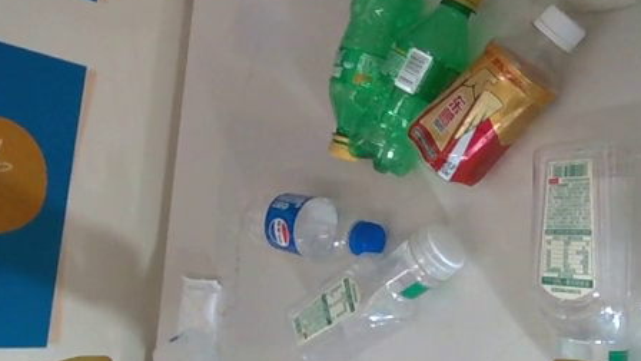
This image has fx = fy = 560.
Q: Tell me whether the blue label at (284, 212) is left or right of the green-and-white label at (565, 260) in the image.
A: left
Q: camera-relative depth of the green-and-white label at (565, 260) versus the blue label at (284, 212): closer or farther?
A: closer
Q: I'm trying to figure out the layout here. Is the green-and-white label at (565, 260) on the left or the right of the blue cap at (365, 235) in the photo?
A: right
